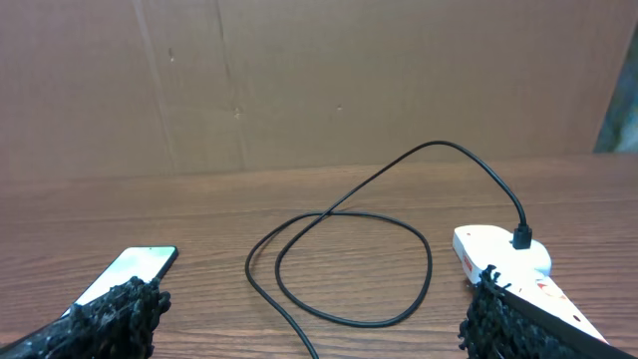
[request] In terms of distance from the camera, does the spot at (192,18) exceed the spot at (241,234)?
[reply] yes
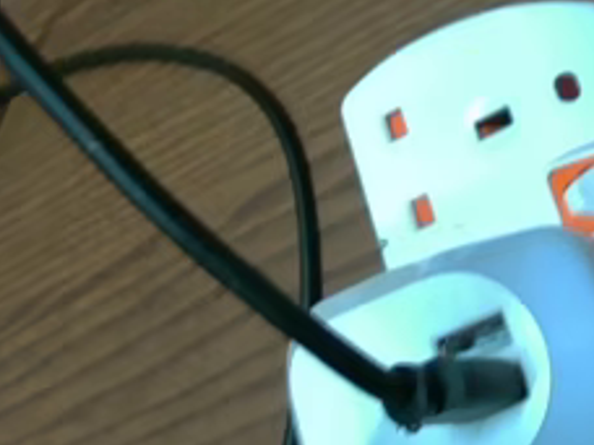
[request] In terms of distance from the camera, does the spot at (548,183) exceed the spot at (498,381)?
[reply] yes
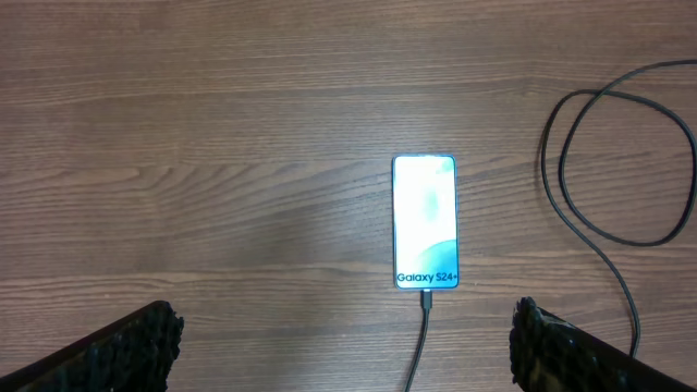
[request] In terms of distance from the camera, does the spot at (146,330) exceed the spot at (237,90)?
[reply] no
